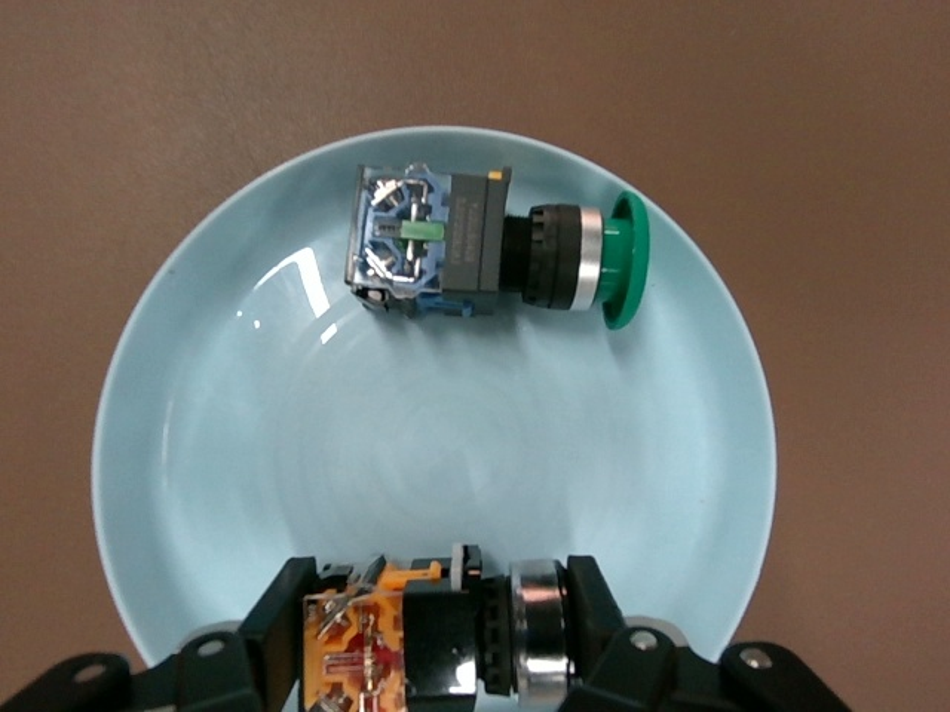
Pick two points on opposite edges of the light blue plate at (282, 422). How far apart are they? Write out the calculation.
Physical span ≈ 18.0 cm
Opposite edges: (103, 397), (767, 390)
Apparent span = √((767 - 103)² + (397 - 390)²) = 664 px
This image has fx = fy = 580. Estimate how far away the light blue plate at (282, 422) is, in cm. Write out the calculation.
Distance from the camera = focal length · physical span / apparent span = 580 · 18.0 / 664 = 15.7 cm
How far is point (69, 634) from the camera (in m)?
0.160
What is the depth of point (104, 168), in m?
0.173
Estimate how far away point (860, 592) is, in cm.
17.8
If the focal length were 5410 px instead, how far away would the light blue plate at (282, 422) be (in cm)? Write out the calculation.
Distance from the camera = focal length · physical span / apparent span = 5410 · 18.0 / 664 = 146.7 cm
